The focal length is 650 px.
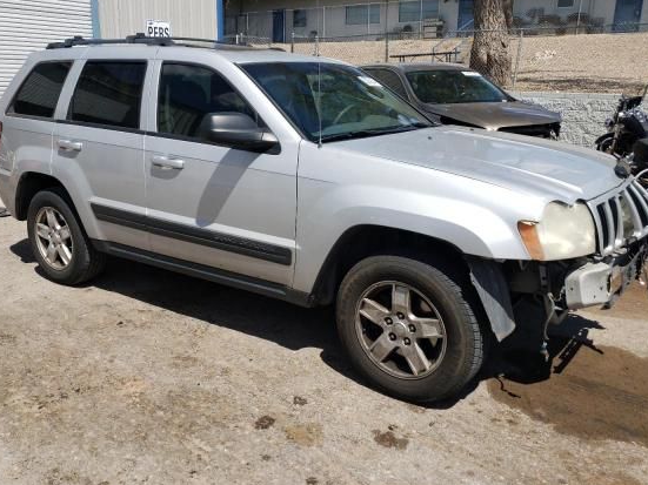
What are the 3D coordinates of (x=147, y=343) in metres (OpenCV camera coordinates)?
(-1.13, 0.65, 4.17)

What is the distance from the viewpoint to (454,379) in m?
3.28

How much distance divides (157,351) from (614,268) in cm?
268

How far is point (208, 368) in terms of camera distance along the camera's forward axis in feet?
12.6

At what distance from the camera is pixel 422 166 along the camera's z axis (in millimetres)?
3296

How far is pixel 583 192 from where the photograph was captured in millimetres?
3223

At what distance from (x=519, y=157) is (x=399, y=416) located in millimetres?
1569

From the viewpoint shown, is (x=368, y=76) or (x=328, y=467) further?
(x=368, y=76)

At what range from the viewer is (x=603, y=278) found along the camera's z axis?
3.13 meters

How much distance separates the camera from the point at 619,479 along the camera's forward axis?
289 centimetres

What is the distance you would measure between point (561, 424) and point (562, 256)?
0.92m

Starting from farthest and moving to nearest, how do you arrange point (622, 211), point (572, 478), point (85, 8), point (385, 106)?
point (85, 8) → point (385, 106) → point (622, 211) → point (572, 478)

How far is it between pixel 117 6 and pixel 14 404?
1098 centimetres

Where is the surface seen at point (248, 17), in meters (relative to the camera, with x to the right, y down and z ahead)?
(-4.19, -12.58, 36.41)

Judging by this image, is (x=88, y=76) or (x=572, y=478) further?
(x=88, y=76)

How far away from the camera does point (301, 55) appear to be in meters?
4.55

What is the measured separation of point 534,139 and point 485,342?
1.78 meters

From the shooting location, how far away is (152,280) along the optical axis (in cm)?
540

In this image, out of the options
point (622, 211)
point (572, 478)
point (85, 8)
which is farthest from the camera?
point (85, 8)

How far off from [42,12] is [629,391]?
11.8 metres

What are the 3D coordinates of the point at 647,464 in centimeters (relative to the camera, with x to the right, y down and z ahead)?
(148, 102, 299)

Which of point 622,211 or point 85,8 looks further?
point 85,8

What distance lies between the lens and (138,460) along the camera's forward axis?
2.97 metres
